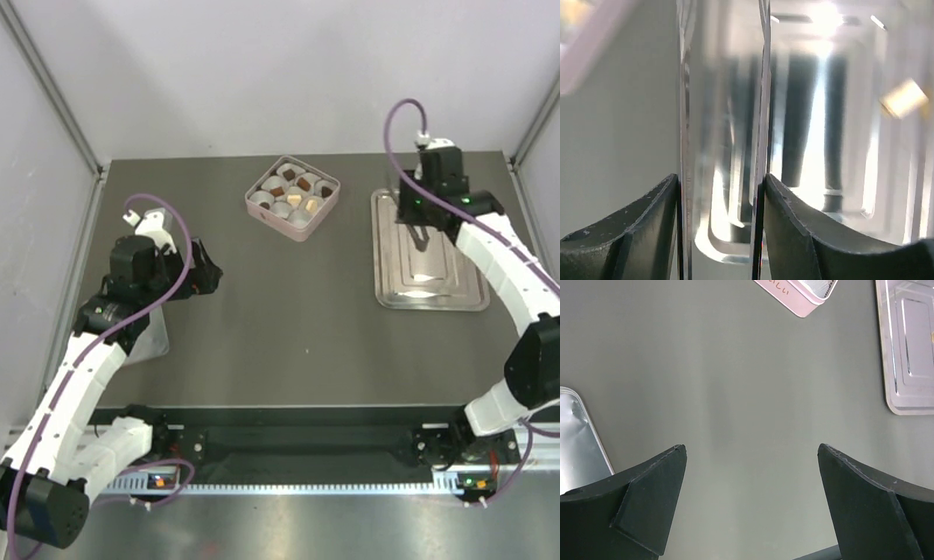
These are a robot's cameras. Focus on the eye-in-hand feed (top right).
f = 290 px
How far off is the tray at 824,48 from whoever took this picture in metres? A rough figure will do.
0.33 metres

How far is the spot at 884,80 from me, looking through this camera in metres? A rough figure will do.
0.34 metres

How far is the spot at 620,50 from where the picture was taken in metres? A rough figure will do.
0.34 metres

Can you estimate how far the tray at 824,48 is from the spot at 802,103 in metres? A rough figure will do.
0.07 metres

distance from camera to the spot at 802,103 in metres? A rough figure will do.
0.34 metres

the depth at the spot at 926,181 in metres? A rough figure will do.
0.33 metres

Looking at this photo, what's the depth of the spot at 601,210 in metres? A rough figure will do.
0.34 metres

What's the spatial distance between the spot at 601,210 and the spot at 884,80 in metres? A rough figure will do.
0.36 metres

